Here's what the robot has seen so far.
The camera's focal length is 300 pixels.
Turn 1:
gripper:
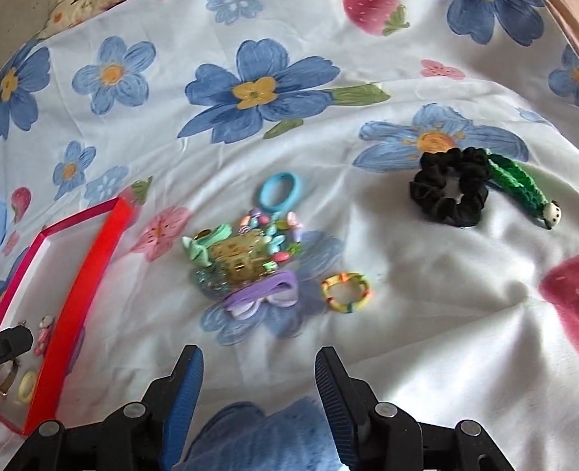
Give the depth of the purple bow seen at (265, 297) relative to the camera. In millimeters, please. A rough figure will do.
198 mm
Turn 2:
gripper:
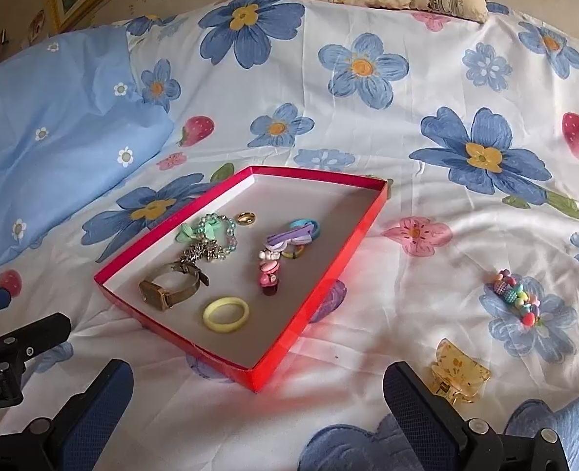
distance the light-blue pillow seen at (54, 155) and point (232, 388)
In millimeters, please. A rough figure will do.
721 mm
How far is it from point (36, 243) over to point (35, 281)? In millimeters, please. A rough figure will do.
152 mm
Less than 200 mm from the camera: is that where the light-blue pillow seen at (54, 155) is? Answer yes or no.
no
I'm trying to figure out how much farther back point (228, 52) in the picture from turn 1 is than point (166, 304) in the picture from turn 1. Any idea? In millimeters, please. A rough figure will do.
248 mm
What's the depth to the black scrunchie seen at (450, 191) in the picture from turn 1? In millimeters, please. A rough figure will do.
197 mm
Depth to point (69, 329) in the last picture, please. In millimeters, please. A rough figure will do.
140 mm
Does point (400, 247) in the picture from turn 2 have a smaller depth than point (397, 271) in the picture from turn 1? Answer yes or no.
no
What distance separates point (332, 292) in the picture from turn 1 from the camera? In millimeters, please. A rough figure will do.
182 mm
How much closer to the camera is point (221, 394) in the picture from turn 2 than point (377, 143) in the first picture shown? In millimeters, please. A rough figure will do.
114 mm
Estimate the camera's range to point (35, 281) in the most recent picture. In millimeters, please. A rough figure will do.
355 mm
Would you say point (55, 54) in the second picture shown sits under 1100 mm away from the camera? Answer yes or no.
yes
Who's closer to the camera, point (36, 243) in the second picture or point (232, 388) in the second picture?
point (232, 388) in the second picture
